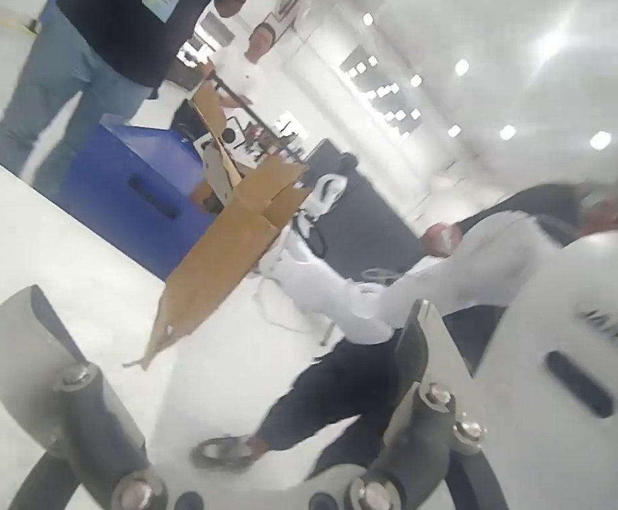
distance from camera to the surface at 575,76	454.7 cm
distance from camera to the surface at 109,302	50.8 cm
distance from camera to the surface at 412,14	577.4 cm
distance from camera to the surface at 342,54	674.9 cm
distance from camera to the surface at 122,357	44.4 cm
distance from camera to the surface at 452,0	508.8 cm
